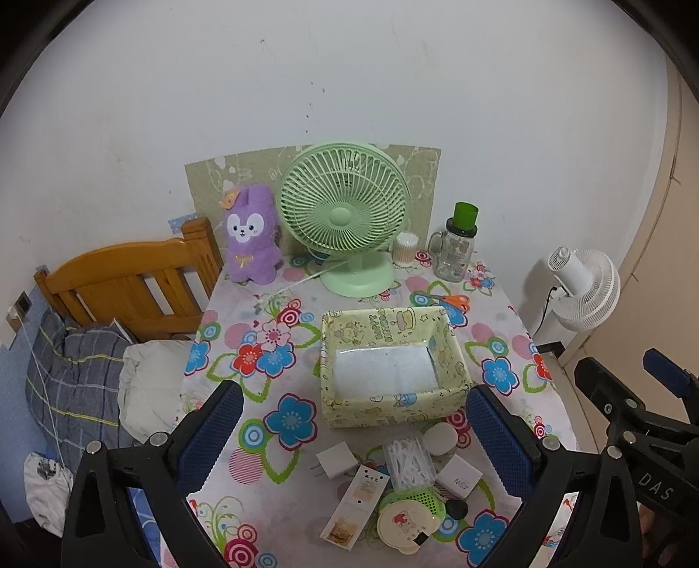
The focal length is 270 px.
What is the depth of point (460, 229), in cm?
53.7
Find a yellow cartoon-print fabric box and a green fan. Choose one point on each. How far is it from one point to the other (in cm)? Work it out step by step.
Yellow cartoon-print fabric box: at (387, 326), depth ≈ 44.2 cm
Green fan: at (343, 194), depth ≈ 37.5 cm
Gap in the image plane ≈ 21.2 cm
Depth gap = 44.2 - 37.5 = 6.7 cm
Straight-line distance = √(gap in the image plane² + depth gap²) = √(21.2² + 6.7²) = 22.2 cm
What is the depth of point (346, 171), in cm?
35.2
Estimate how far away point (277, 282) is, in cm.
62.2
